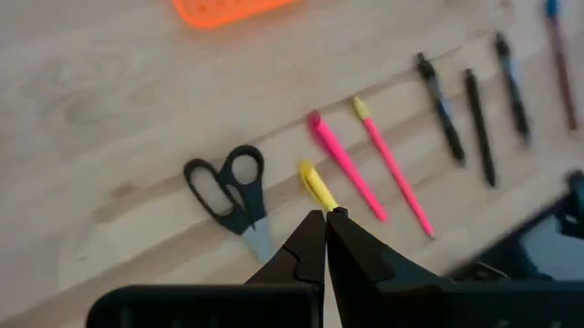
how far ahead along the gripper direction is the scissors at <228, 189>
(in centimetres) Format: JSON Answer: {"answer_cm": 14.3}
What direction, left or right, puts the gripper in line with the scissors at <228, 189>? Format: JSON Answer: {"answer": "left"}
